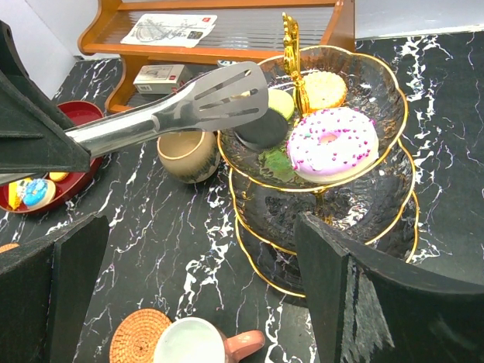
After the wrist spins the camera half a turn around its viewing axis, where would the yellow cookie be relative to the white red-handled cup: right or left?
[a] right [b] left
[b]
When painting this scene from back to front, would the yellow cookie be painted before the tan mug?
[a] yes [b] no
[b]
Suppose the picture is shown in a mirror. Does the yellow cookie then appear on the left?
[a] no [b] yes
[b]
Put a dot at the midpoint of the white red-handled cup and the pink donut: is the pink donut to the dot's left or right?
[a] left [b] right
[b]
Suppose the pink donut and a cup placed at the exact middle of the image trade positions. Which way does the pink donut travel, left or right?
[a] right [b] left
[b]
Without any mirroring error, which side of the gripper does the dark round pastry show up on in the camera image, right or left?
[a] left [b] right
[b]
